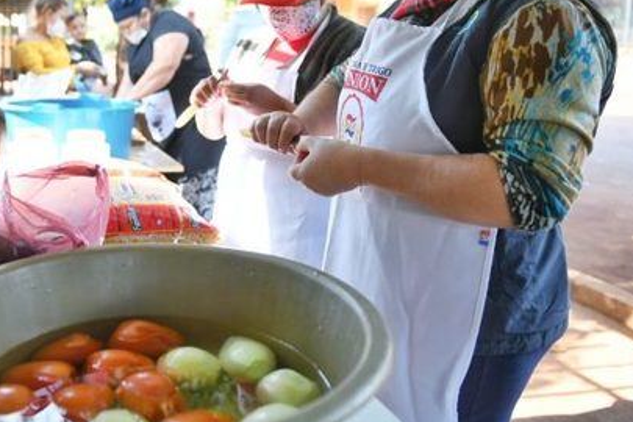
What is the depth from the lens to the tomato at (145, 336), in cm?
105.9
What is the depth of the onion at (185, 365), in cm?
98.8
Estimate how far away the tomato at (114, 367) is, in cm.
98.5
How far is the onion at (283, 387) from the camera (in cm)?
93.0
